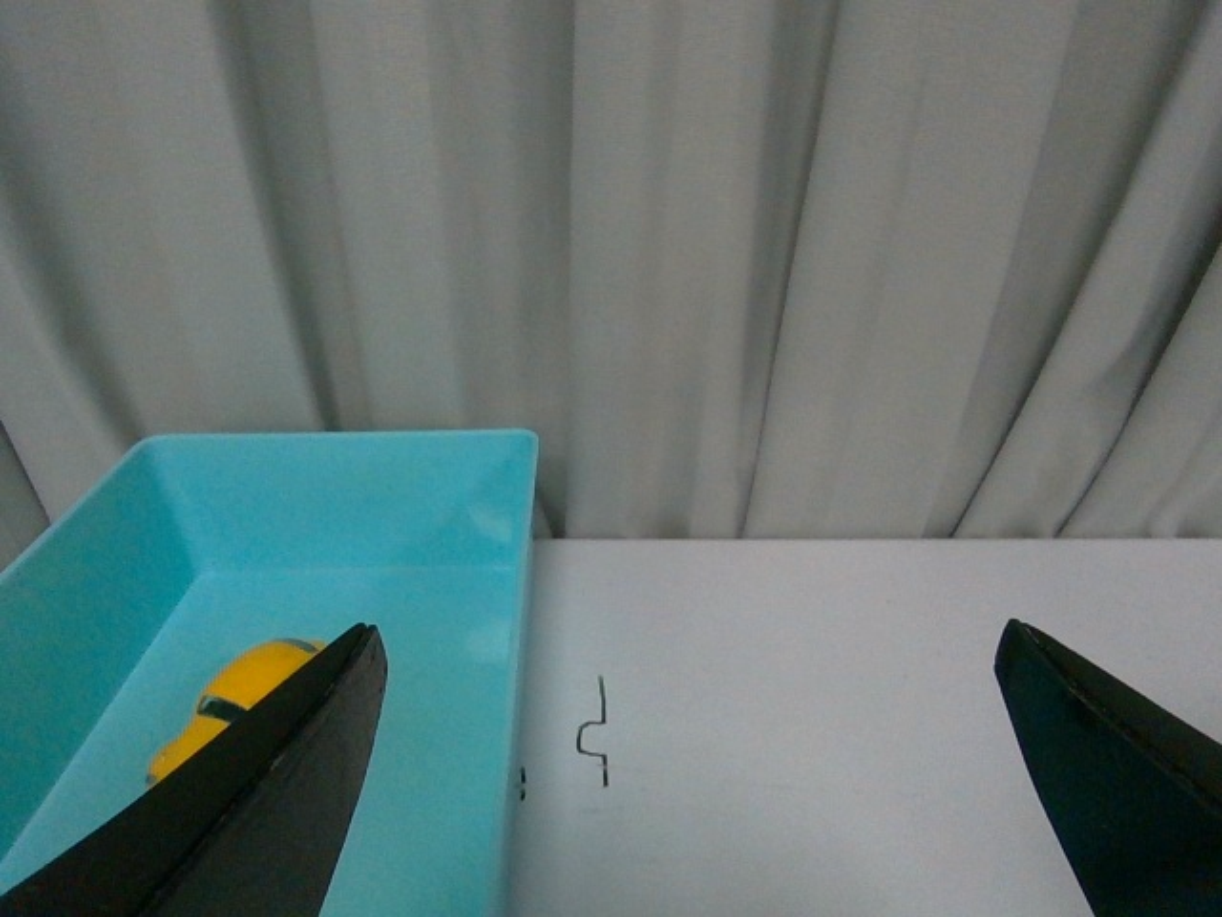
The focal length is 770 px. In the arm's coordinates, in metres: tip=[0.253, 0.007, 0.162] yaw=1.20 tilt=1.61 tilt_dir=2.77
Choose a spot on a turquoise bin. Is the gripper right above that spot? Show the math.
Turquoise bin: pixel (449, 575)
Going straight down, the gripper lands: below the image
Offset right in the image ≈ -0.108 m
Offset up in the image ≈ 0.330 m
Image right, in the arm's axes = (cos(yaw), sin(yaw)) = (cos(1.20), sin(1.20)) = (0.362, 0.932)
Image up, in the arm's axes = (-sin(yaw), cos(yaw)) = (-0.932, 0.362)
Move = offset right × image right + offset up × image up = -0.108 × (0.362, 0.932) + 0.330 × (-0.932, 0.362) = (-0.347, 0.019) m
Target = tip + move = (0.253, 0.007) + (-0.347, 0.019) = (-0.094, 0.026) m
Length of the move = √((-0.347)² + 0.019²) = 0.348 m
Lined up (within 0.02 m)? 0.348 ≥ 0.02, so no
